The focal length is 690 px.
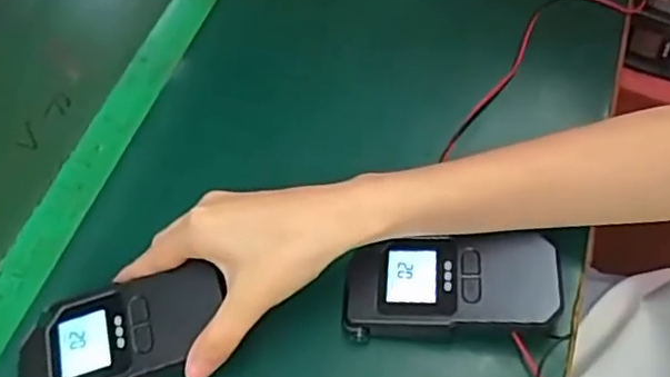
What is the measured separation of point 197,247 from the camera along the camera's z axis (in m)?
0.370

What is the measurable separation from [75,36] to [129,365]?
30.3 cm

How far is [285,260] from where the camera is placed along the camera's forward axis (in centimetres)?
36.0

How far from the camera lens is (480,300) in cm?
38.0

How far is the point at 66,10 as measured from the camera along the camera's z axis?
0.570 meters

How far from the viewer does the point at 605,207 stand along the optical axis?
14.98 inches

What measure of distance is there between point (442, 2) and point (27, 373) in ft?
1.305

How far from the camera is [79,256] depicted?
440mm

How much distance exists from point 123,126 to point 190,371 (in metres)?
0.197

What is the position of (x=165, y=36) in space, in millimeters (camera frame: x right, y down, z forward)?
(-133, -120, 525)

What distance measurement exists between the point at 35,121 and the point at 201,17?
14.5cm

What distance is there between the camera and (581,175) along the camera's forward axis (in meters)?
0.366

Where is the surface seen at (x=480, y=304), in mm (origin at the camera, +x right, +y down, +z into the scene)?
(78, 60, 379)

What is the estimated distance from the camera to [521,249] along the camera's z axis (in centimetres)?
38.8

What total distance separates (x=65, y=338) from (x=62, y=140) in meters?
0.165

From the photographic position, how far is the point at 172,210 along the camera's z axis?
0.459 m

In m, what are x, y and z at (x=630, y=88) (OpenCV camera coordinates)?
(0.274, -0.095, 0.631)
